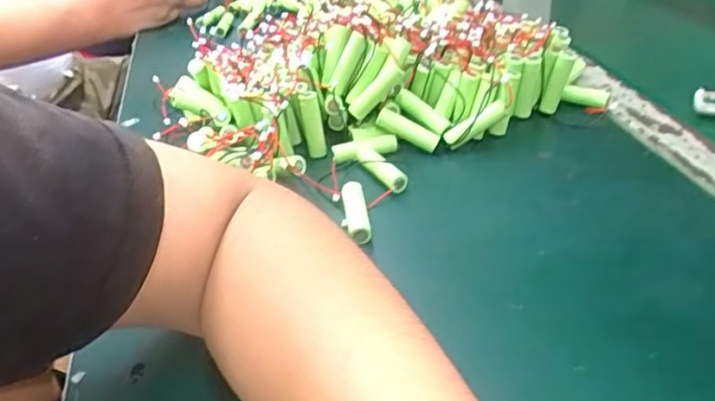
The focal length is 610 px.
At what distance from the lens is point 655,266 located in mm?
353

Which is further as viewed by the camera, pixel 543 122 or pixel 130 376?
pixel 543 122

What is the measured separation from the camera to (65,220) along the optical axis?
217 mm

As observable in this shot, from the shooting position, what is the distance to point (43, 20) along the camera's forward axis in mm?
772

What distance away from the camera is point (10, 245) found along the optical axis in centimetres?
20.3

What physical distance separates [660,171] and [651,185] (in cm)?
2.2

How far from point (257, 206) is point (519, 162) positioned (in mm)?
243

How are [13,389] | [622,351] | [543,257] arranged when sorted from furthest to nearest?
1. [13,389]
2. [543,257]
3. [622,351]

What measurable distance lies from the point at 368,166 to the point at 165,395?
206 millimetres

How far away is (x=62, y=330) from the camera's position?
8.71 inches

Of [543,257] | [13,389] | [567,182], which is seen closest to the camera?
[543,257]

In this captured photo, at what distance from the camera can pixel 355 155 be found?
17.85 inches

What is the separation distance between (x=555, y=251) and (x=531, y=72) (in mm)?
175

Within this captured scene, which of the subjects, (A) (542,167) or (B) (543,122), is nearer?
(A) (542,167)

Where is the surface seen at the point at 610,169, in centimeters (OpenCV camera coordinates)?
(18.0, -2.2, 43.6)

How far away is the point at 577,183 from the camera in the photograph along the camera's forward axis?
1.424 feet

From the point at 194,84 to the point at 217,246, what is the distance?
0.32 metres

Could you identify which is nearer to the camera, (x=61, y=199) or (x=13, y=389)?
(x=61, y=199)

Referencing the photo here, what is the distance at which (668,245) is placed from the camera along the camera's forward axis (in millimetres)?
367

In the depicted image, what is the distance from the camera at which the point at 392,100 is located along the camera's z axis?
484 millimetres

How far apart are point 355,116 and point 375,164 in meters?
0.06

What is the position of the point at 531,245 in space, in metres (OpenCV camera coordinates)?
(0.109, 0.028, 0.383)

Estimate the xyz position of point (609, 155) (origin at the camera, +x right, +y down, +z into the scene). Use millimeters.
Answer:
(186, -34, 454)
